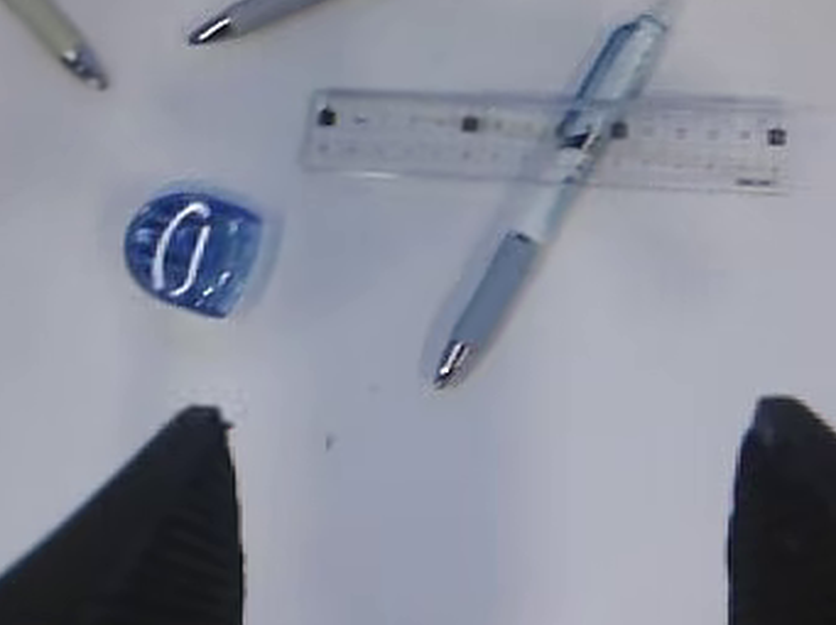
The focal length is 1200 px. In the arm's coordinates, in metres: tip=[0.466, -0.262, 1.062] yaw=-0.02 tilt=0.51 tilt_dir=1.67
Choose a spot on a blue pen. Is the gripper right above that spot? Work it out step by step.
Blue pen: at (545, 194)
Spot straight below the gripper: (516, 325)
Gap right in the picture ≈ 0.010 m
Gap up in the picture ≈ 0.043 m
Picture right, in the arm's axes = (cos(yaw), sin(yaw)) = (cos(-0.02), sin(-0.02)) = (1.000, -0.020)
Picture up, in the arm's axes = (-sin(yaw), cos(yaw)) = (0.020, 1.000)
Move = gap right × picture right + gap up × picture up = 0.010 × (1.000, -0.020) + 0.043 × (0.020, 1.000) = (0.011, 0.043) m
Goal = tip + move = (0.466, -0.262) + (0.011, 0.043) = (0.477, -0.219) m
Distance to move = √(0.011² + 0.043²) = 0.044 m
Lined up (within 0.02 m)? 0.044 ≥ 0.02, so no
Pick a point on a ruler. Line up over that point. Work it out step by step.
Ruler: at (550, 143)
Spot straight below the gripper: (516, 325)
Gap right in the picture ≈ 0.012 m
Gap up in the picture ≈ 0.060 m
Picture right, in the arm's axes = (cos(yaw), sin(yaw)) = (cos(-0.02), sin(-0.02)) = (1.000, -0.020)
Picture up, in the arm's axes = (-sin(yaw), cos(yaw)) = (0.020, 1.000)
Move = gap right × picture right + gap up × picture up = 0.012 × (1.000, -0.020) + 0.060 × (0.020, 1.000) = (0.013, 0.060) m
Goal = tip + move = (0.466, -0.262) + (0.013, 0.060) = (0.479, -0.202) m
Distance to move = √(0.013² + 0.060²) = 0.061 m
Lined up before the move (within 0.02 m)? 0.061 ≥ 0.02, so no
